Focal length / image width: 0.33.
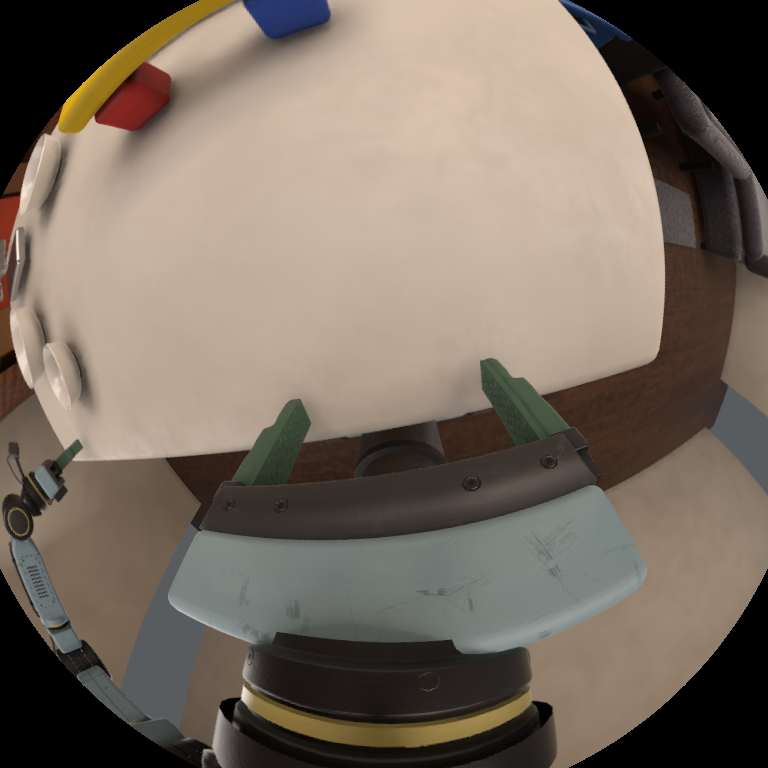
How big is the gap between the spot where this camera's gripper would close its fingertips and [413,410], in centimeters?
3.6

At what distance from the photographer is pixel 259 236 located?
12.8 centimetres

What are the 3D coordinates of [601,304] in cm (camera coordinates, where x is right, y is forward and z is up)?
(16.3, 13.8, 6.0)

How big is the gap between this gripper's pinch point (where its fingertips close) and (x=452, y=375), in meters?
0.046

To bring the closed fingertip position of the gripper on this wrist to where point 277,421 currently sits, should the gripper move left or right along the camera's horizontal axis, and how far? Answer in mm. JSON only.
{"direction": "left", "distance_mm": 63}

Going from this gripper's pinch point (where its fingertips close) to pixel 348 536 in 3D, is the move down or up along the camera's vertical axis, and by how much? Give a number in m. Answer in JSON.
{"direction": "down", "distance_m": 0.028}

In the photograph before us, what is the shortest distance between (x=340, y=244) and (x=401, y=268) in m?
0.038

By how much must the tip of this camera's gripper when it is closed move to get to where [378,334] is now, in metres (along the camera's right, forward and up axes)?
(-0.007, 0.004, 0.037)

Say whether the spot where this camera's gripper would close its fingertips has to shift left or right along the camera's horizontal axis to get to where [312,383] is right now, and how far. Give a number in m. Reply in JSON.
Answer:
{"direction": "left", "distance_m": 0.053}

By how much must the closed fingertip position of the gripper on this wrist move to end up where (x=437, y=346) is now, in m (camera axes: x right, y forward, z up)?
(0.030, 0.007, 0.030)

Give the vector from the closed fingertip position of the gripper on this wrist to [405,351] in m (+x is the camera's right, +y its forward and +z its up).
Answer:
(0.010, 0.009, 0.027)

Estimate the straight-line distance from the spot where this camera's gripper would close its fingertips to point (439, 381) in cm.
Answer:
3.9

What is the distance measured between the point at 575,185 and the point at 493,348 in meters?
0.137

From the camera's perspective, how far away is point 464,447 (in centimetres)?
118.2

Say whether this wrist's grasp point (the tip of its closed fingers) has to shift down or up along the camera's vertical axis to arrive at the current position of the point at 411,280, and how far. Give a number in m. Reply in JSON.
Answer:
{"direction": "up", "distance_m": 0.066}

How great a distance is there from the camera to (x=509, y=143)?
0.095 m

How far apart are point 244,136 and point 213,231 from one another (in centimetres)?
7.1

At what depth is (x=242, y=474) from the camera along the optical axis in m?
0.096

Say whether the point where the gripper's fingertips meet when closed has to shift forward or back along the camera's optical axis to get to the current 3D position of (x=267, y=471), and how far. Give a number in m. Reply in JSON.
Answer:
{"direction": "back", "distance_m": 0.050}

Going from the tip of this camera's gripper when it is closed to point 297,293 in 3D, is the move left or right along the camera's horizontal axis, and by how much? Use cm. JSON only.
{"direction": "left", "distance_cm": 5.7}
